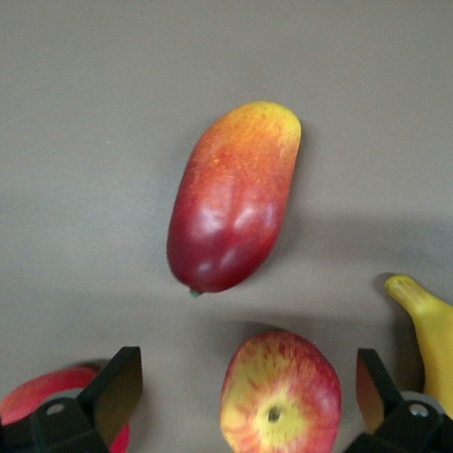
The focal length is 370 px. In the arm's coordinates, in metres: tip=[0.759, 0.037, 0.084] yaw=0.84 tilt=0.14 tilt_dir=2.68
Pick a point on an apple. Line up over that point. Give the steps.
Apple: at (280, 391)
Spot straight below the gripper: (257, 342)
Offset right in the picture ≈ 0.012 m
Offset up in the picture ≈ -0.020 m
Picture right, in the arm's axes = (cos(yaw), sin(yaw)) = (cos(0.84), sin(0.84)) = (0.667, 0.745)
Picture up, in the arm's axes = (-sin(yaw), cos(yaw)) = (-0.745, 0.667)
Move = offset right × picture right + offset up × picture up = 0.012 × (0.667, 0.745) + (-0.020) × (-0.745, 0.667) = (0.023, -0.004) m
Target = tip + move = (0.759, 0.037) + (0.023, -0.004) = (0.782, 0.033) m
Length of the move = √(0.023² + (-0.004)²) = 0.023 m
Lined up before the move (within 0.02 m)? 0.023 ≥ 0.02, so no
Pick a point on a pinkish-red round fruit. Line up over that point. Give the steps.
Pinkish-red round fruit: at (38, 388)
Spot straight below the gripper: (257, 342)
Offset right in the picture ≈ -0.128 m
Offset up in the picture ≈ -0.025 m
Picture right, in the arm's axes = (cos(yaw), sin(yaw)) = (cos(0.84), sin(0.84)) = (0.667, 0.745)
Picture up, in the arm's axes = (-sin(yaw), cos(yaw)) = (-0.745, 0.667)
Move = offset right × picture right + offset up × picture up = -0.128 × (0.667, 0.745) + (-0.025) × (-0.745, 0.667) = (-0.067, -0.112) m
Target = tip + move = (0.759, 0.037) + (-0.067, -0.112) = (0.692, -0.075) m
Length of the move = √((-0.067)² + (-0.112)²) = 0.131 m
Lined up before the move (within 0.02 m)? 0.131 ≥ 0.02, so no
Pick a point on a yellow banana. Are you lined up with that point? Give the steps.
Yellow banana: at (448, 354)
Spot straight below the gripper: (257, 342)
Offset right in the picture ≈ 0.112 m
Offset up in the picture ≈ -0.011 m
Picture right, in the arm's axes = (cos(yaw), sin(yaw)) = (cos(0.84), sin(0.84)) = (0.667, 0.745)
Picture up, in the arm's axes = (-sin(yaw), cos(yaw)) = (-0.745, 0.667)
Move = offset right × picture right + offset up × picture up = 0.112 × (0.667, 0.745) + (-0.011) × (-0.745, 0.667) = (0.083, 0.076) m
Target = tip + move = (0.759, 0.037) + (0.083, 0.076) = (0.842, 0.113) m
Length of the move = √(0.083² + 0.076²) = 0.113 m
Lined up (within 0.02 m)? 0.113 ≥ 0.02, so no
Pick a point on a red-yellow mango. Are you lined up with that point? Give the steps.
Red-yellow mango: at (233, 198)
Spot straight below the gripper: (257, 342)
Offset right in the picture ≈ -0.010 m
Offset up in the picture ≈ 0.081 m
Picture right, in the arm's axes = (cos(yaw), sin(yaw)) = (cos(0.84), sin(0.84)) = (0.667, 0.745)
Picture up, in the arm's axes = (-sin(yaw), cos(yaw)) = (-0.745, 0.667)
Move = offset right × picture right + offset up × picture up = -0.010 × (0.667, 0.745) + 0.081 × (-0.745, 0.667) = (-0.067, 0.047) m
Target = tip + move = (0.759, 0.037) + (-0.067, 0.047) = (0.692, 0.084) m
Length of the move = √((-0.067)² + 0.047²) = 0.082 m
Lined up (within 0.02 m)? 0.082 ≥ 0.02, so no
